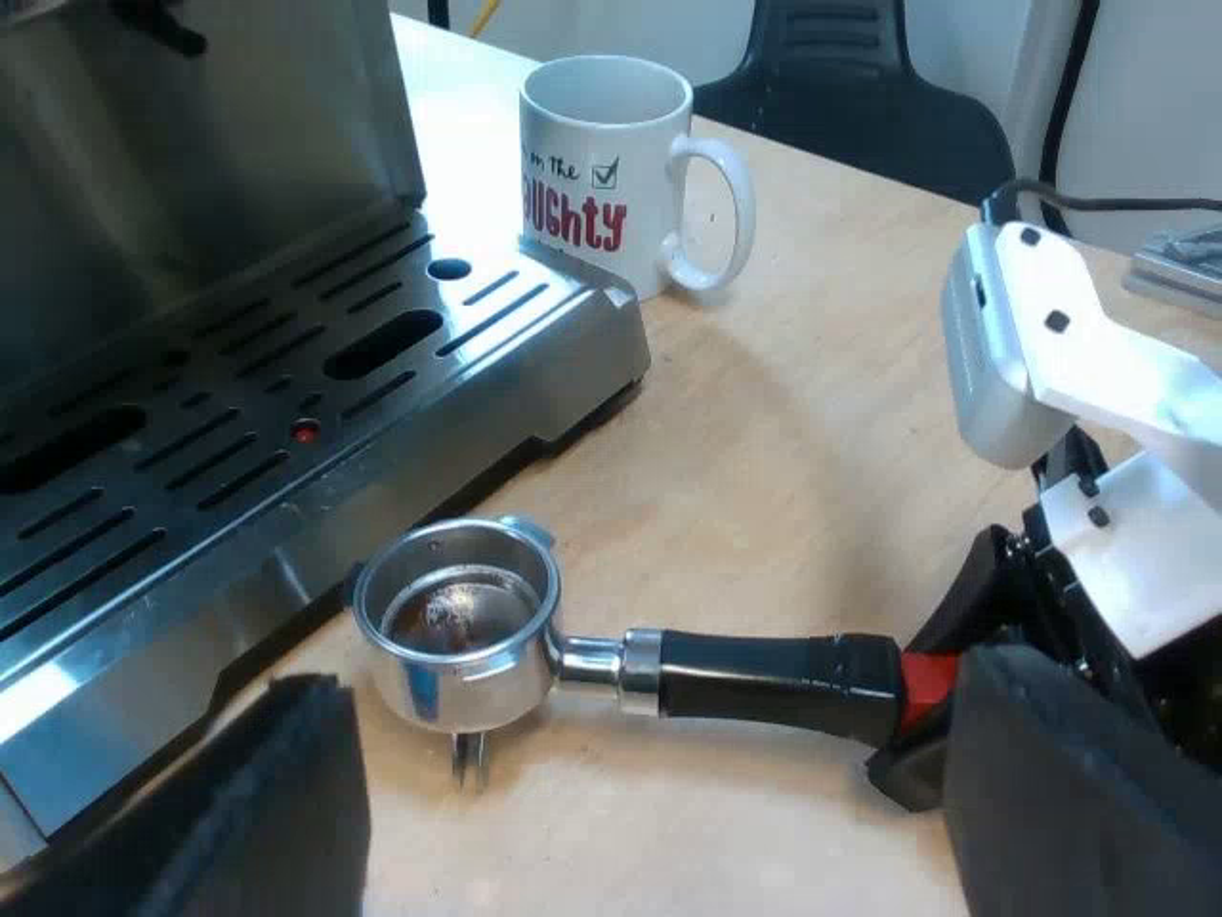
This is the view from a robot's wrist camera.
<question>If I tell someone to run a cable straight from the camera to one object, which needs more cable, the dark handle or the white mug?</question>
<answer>The white mug.</answer>
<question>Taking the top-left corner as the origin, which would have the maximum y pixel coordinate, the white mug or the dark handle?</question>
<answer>The dark handle.</answer>
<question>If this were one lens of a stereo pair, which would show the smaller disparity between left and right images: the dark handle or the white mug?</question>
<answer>The white mug.</answer>
